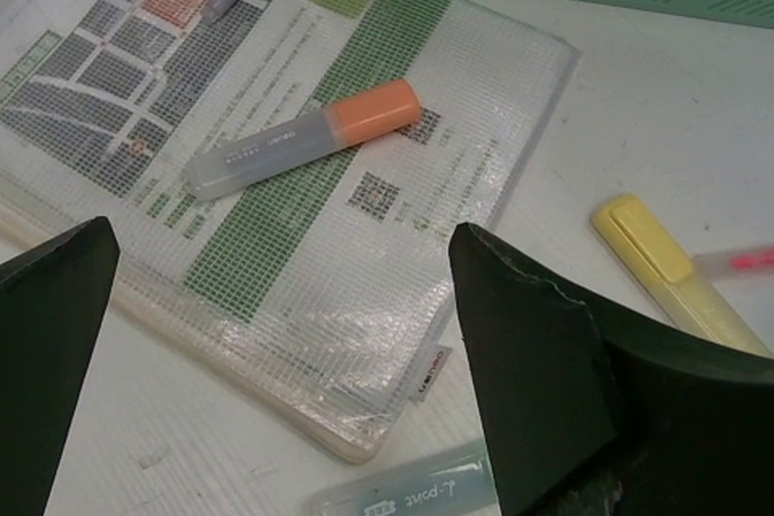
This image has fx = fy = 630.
- Which side of the teal pen located at (429,505), right or left in the camera view, faces away from the yellow highlighter located at (671,271)? Return JSON.
- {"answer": "left"}
- If the picture were flipped upside down, would the orange highlighter located at (308,134) be above the teal pen located at (429,505)? Return JSON.
- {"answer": "no"}
- To bring the orange highlighter located at (308,134) into the middle of the view after focusing on the teal pen located at (429,505), should I tell the operator to pan left or right? Return JSON.
- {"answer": "left"}
- If the two objects switched spots, which would shift right in the camera's view, the yellow highlighter located at (671,271) or the orange highlighter located at (308,134)? Return JSON.
- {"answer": "the orange highlighter"}
